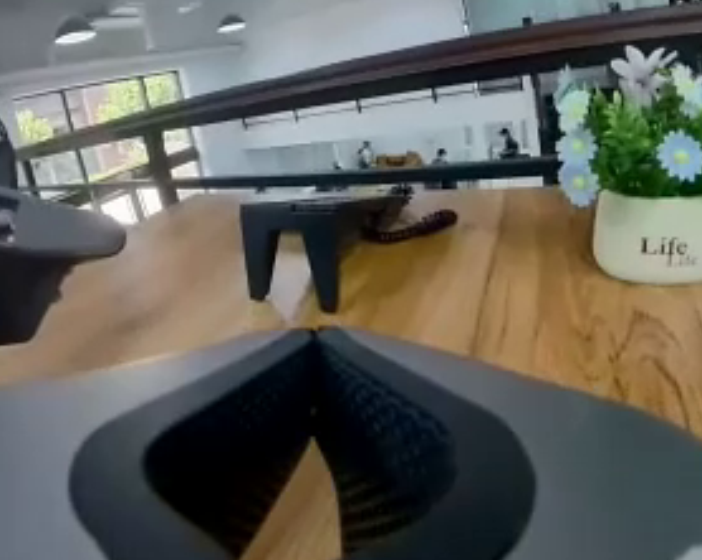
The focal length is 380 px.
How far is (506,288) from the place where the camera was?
38.5 centimetres

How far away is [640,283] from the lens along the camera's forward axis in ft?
1.074

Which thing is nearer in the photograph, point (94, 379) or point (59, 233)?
point (94, 379)

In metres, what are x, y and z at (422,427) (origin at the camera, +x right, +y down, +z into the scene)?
(0.014, 0.029, 0.078)

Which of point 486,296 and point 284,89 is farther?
point 284,89

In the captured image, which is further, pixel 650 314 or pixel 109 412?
pixel 650 314

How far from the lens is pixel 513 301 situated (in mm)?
367

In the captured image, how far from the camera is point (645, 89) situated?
11.40 inches

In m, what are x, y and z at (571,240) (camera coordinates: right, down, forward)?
(0.249, -0.031, 0.416)

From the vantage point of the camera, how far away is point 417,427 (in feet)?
0.261

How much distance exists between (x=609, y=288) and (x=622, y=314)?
3.7 cm

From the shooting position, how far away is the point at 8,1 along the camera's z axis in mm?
2283

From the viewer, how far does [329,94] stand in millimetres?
670

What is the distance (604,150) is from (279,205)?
307 millimetres

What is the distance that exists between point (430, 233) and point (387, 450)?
0.451m

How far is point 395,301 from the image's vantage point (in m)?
0.414

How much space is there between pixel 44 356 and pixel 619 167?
2.117ft

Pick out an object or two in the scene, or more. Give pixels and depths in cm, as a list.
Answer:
- flower pot (657, 190): 27.7 cm
